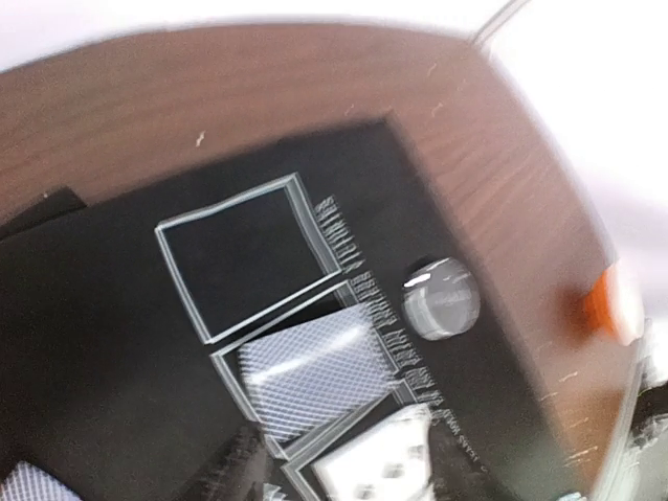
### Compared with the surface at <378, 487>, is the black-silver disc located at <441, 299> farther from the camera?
yep

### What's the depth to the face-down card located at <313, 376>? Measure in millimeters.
196 millimeters

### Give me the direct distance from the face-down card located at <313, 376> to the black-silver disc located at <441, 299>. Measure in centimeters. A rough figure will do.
12 centimeters

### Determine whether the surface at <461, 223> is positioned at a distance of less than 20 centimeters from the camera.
nope

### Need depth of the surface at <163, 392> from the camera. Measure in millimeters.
154 millimeters

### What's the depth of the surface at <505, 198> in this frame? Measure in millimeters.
372 millimeters

